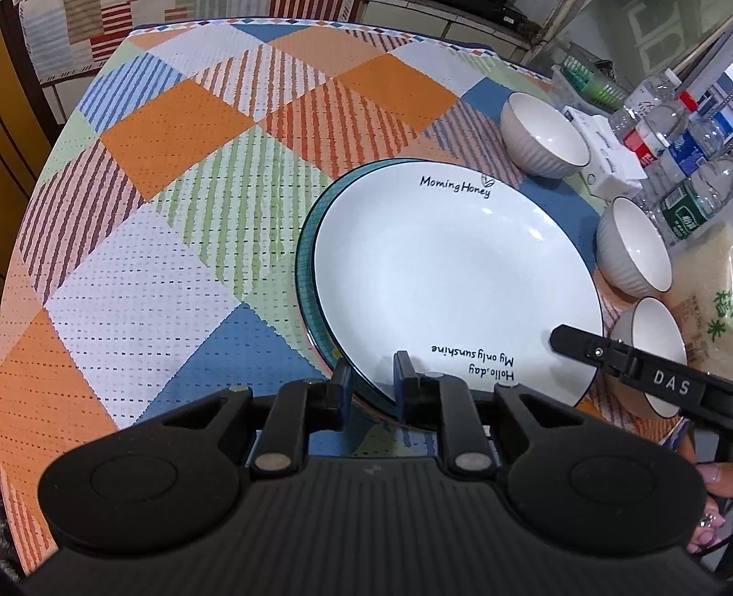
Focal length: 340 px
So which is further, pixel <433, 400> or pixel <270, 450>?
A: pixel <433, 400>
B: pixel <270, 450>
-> A
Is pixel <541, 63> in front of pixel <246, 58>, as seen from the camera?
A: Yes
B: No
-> B
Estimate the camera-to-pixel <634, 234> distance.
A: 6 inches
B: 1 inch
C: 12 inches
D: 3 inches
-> C
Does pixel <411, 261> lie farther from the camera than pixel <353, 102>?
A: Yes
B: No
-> B
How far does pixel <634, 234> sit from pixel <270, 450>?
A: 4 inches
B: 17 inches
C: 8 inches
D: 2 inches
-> B
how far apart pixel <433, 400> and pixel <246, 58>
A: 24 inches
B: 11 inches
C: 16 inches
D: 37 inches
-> C
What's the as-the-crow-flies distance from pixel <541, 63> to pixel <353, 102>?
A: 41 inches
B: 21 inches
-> A
